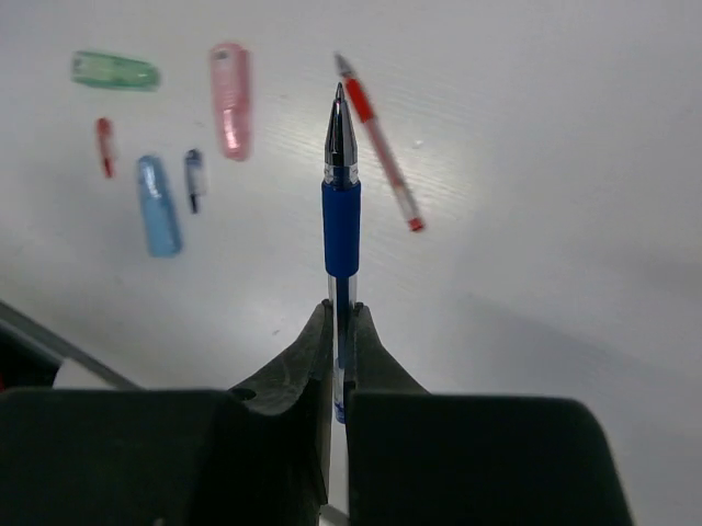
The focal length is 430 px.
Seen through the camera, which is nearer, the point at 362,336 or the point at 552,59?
the point at 362,336

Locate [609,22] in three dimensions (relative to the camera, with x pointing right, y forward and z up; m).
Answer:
(0.145, 0.249, 0.139)

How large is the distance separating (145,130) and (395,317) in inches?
10.26

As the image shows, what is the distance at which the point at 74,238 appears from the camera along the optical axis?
396 millimetres

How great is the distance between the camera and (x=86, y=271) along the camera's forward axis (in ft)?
1.294

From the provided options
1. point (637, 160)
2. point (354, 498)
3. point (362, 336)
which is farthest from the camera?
point (637, 160)

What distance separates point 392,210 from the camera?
0.981 feet

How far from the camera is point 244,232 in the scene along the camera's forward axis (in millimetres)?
338

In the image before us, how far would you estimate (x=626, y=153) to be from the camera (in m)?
0.251

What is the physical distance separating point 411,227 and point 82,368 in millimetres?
341

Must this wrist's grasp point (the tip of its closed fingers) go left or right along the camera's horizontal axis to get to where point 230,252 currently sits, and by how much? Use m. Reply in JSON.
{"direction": "left", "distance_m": 0.098}

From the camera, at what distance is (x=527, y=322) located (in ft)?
0.907

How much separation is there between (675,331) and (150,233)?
1.239 ft

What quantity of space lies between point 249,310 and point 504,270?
0.195m

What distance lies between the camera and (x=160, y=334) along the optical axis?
1.225 ft

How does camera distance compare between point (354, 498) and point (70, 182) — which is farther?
point (70, 182)

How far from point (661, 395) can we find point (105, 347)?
439mm

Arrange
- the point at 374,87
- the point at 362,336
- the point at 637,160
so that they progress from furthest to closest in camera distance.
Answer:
the point at 374,87 → the point at 637,160 → the point at 362,336

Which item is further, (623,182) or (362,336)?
(623,182)

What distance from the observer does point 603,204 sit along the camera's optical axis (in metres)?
0.257

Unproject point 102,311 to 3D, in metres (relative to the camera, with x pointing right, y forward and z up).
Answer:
(-0.238, 0.393, -0.048)

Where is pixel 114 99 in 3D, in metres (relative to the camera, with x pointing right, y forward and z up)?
(-0.213, 0.368, 0.139)

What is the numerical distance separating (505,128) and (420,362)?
0.542 ft

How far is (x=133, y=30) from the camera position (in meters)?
0.356

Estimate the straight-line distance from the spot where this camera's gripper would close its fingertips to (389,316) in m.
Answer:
0.160

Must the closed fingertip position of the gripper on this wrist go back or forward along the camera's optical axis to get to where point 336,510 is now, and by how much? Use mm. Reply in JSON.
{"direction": "back", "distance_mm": 73}

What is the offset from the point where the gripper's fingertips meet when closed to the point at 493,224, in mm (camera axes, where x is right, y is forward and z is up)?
(91, 129, 42)
